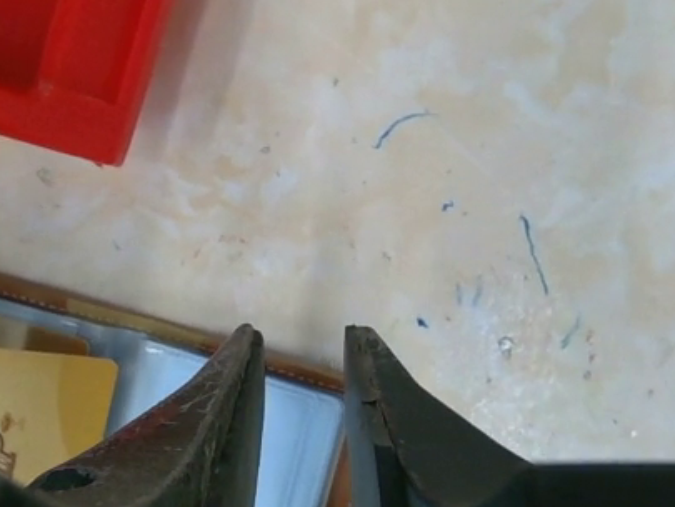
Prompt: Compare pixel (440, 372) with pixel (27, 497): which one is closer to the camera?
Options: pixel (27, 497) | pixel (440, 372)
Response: pixel (27, 497)

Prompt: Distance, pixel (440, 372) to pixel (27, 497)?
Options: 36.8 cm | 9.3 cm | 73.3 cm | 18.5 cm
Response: 18.5 cm

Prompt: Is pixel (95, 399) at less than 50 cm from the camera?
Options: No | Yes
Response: Yes

